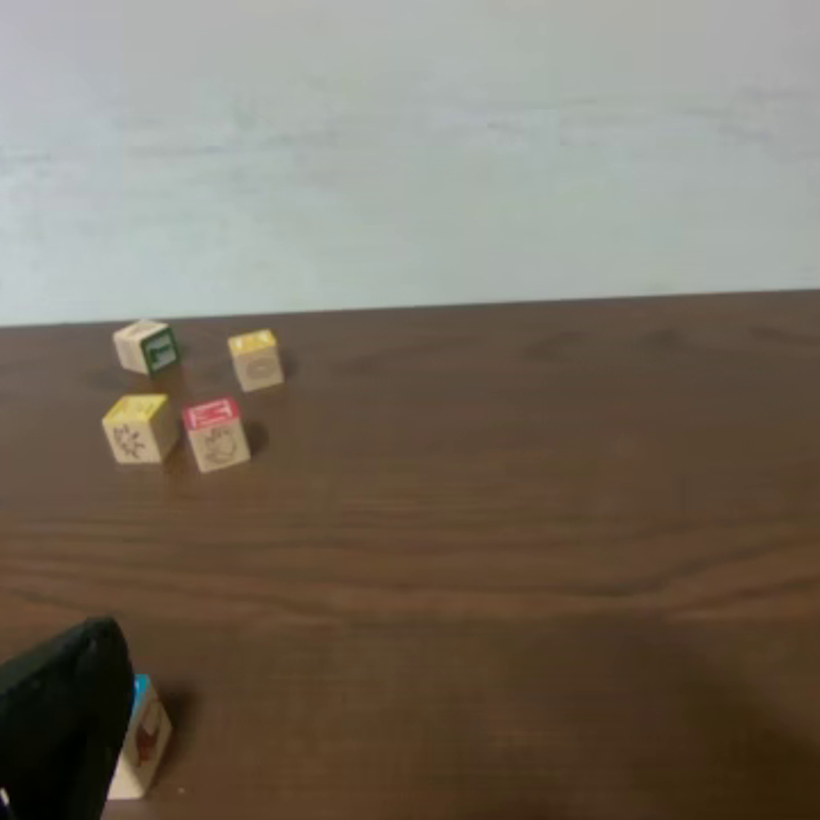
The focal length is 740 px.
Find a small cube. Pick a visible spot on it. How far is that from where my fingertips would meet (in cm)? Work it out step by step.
Where the fingertips would meet: pixel (479, 678), depth: about 9.5 cm
Small cube: pixel (140, 424), depth: about 43.4 cm
Ahead = object depth - fingertip depth = 43.4 - 9.5 = 33.9 cm
Right of the fingertips: about -20.0 cm
Down from the fingertips: about -2.4 cm
Straight-line distance = sqrt(ahead^2 + right^2 + down^2) = sqrt(33.9^2 + (-20.0)^2 + (-2.4)^2) = 39.4 cm
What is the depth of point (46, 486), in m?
0.433
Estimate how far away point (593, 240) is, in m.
0.584
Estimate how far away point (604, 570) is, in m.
0.343
